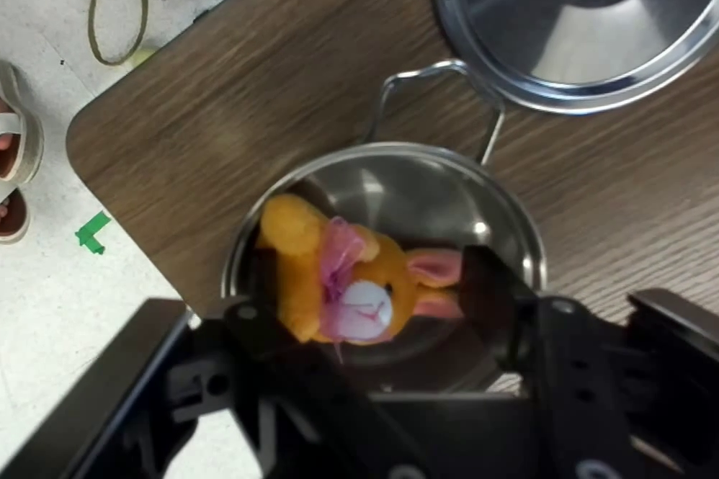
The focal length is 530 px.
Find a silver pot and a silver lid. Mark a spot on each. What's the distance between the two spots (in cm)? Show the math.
Silver pot: pixel (423, 184), depth: about 16.3 cm
Silver lid: pixel (583, 39), depth: about 15.4 cm
Difference in the image plane: about 6.0 cm
Depth difference = 16.3 - 15.4 = 0.9 cm
Straight-line distance = sqrt(difference in the image plane^2 + depth difference^2) = sqrt(6.0^2 + 0.9^2) = 6.1 cm
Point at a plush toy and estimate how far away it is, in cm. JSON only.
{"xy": [393, 266], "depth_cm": 15.3}
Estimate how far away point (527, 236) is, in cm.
16.4
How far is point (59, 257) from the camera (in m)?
0.962
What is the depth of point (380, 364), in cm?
18.4
